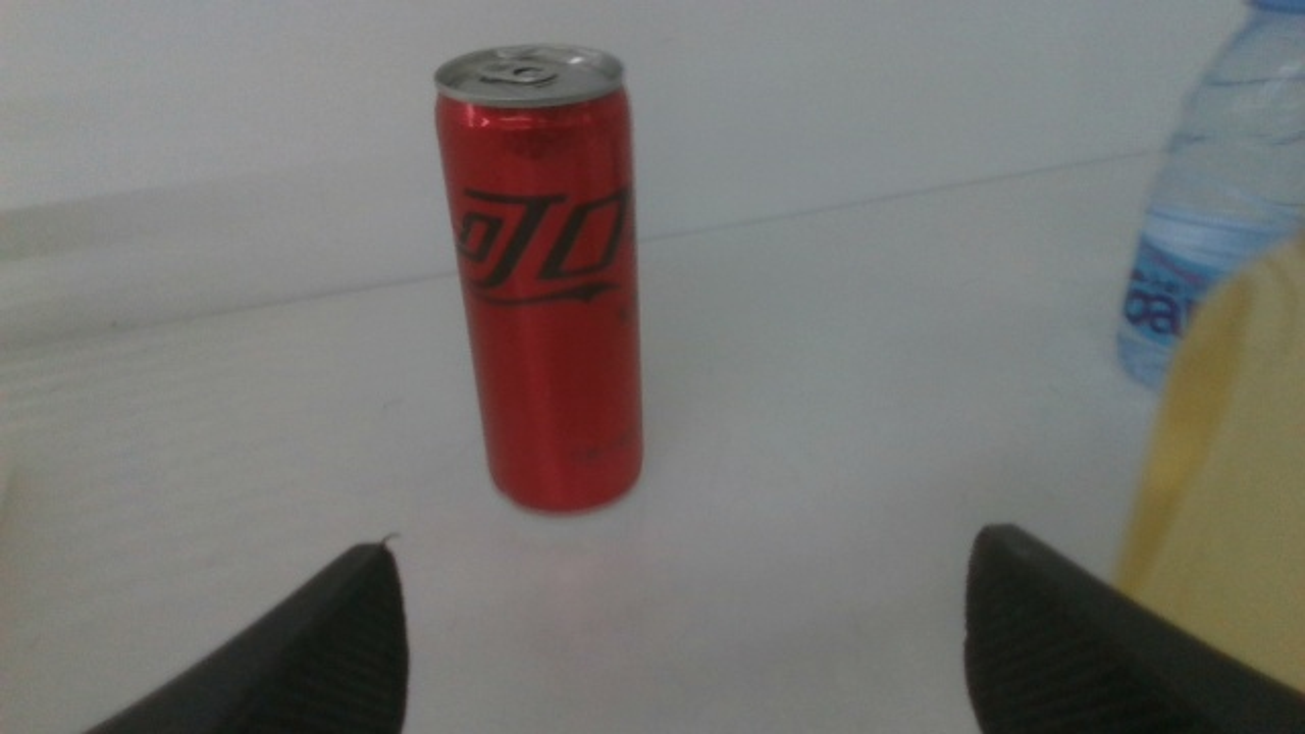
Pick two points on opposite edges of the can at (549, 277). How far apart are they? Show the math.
Physical size ≈ 5.2 cm
Edges: (463, 289), (634, 267)
Apparent size = √((634 − 463)² + (289 − 267)²) = 172 px
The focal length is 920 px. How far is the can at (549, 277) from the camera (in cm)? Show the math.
Distance from the camera = focal length × physical size / apparent size = 920 × 5.2 / 172 = 27.8 cm
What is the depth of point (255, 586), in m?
0.30
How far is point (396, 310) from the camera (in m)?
0.47
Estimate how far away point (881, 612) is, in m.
0.29
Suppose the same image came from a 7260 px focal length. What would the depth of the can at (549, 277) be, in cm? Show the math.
Distance from the camera = focal length × physical size / apparent size = 7260 × 5.2 / 172 = 219.5 cm
